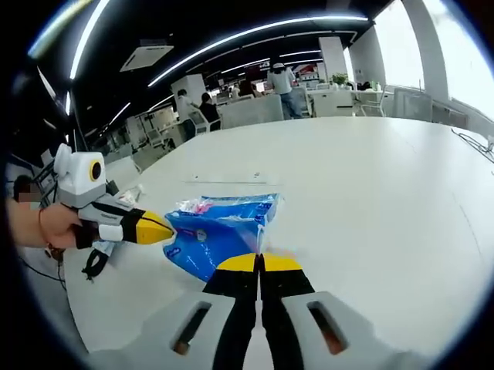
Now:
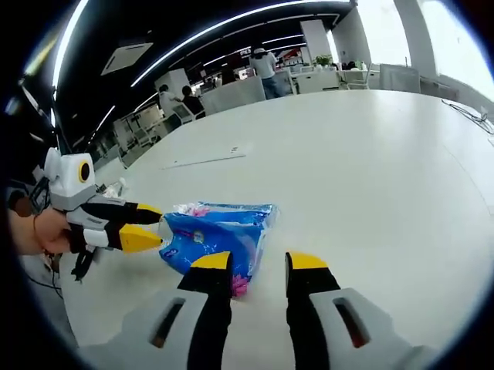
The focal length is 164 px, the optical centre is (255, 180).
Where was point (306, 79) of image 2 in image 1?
[321, 97]
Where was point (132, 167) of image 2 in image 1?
[146, 173]
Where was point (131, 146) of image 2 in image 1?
[143, 144]
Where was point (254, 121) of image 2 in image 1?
[272, 143]
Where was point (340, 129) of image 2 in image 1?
[352, 163]
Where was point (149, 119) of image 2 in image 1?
[162, 121]
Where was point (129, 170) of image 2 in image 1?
[143, 176]
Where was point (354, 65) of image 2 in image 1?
[369, 85]
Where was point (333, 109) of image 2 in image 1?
[348, 139]
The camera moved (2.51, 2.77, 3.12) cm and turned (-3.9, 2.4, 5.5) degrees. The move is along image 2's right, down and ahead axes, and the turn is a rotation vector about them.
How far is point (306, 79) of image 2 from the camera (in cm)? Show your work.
Match in image 1: (321, 97)
Lens distortion: too large to triangulate
Depth ≈ 234.0 cm
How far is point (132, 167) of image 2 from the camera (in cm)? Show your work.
Match in image 1: (146, 173)
Lens distortion: too large to triangulate
Depth ≈ 64.9 cm
